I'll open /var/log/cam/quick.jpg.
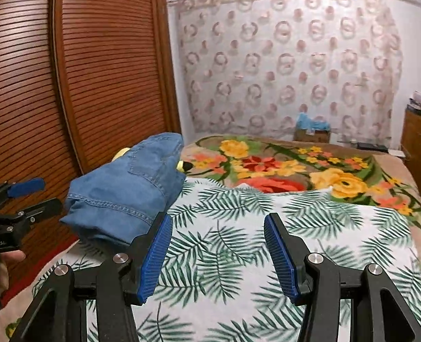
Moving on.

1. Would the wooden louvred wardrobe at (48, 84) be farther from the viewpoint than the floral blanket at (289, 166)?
no
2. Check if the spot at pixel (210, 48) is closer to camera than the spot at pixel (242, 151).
no
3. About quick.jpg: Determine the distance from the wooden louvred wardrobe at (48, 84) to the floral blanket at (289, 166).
about 110.7 cm
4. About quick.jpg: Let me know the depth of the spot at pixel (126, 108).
about 94.9 cm
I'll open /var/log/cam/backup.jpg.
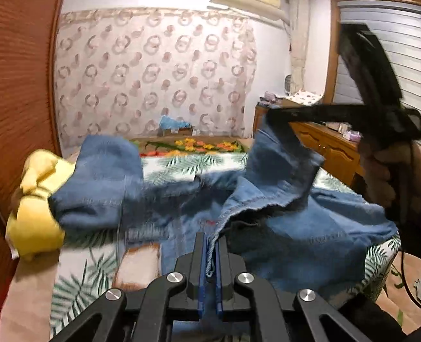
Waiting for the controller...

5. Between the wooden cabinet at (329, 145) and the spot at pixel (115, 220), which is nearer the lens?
the spot at pixel (115, 220)
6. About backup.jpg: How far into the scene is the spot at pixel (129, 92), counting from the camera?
about 178.0 cm
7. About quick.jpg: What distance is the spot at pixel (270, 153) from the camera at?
about 119.9 cm
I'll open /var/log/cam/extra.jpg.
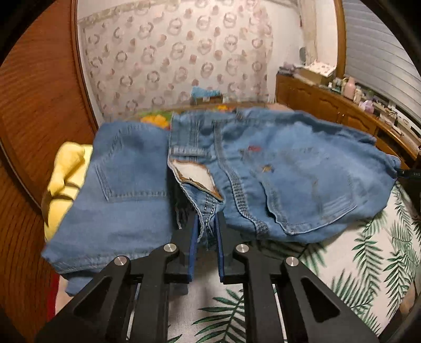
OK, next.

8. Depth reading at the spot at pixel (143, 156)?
about 22.2 cm
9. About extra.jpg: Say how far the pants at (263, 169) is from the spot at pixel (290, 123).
about 14.4 cm
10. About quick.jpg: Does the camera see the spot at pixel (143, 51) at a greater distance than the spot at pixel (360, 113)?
no
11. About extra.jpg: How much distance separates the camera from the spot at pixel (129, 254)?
about 11.9 cm
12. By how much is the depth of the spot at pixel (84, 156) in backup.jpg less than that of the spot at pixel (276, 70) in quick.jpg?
138.7 cm
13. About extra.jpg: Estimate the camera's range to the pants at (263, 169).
about 20.1 cm
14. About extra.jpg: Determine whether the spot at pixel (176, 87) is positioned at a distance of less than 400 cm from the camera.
yes
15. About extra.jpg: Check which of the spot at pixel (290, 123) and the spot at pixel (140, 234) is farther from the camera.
the spot at pixel (290, 123)
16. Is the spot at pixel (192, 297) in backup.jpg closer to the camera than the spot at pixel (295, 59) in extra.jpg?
yes
